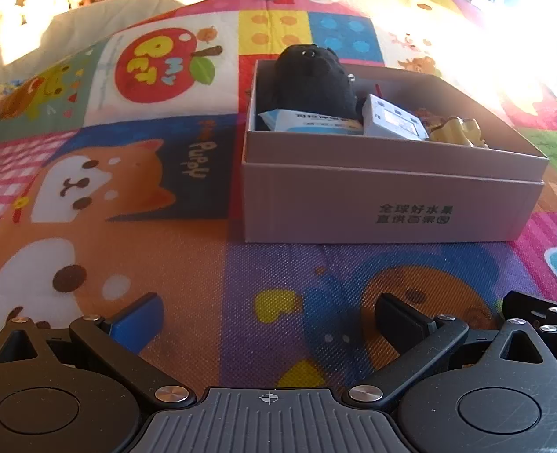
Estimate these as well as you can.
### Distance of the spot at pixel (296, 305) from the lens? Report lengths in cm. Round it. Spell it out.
Sixteen centimetres.

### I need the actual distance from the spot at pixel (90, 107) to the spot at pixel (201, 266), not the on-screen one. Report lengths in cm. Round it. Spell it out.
Thirty-two centimetres.

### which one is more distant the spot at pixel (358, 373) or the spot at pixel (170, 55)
The spot at pixel (170, 55).

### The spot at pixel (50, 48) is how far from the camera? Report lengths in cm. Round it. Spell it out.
One hundred four centimetres.

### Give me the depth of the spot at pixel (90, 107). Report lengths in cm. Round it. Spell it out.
Thirty-six centimetres.

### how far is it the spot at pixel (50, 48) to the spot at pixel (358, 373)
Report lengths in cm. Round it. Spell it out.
One hundred sixty-three centimetres.

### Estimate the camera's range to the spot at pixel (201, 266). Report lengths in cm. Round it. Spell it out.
Eighteen centimetres.

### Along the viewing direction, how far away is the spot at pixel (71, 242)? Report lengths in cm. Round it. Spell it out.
Nineteen centimetres.

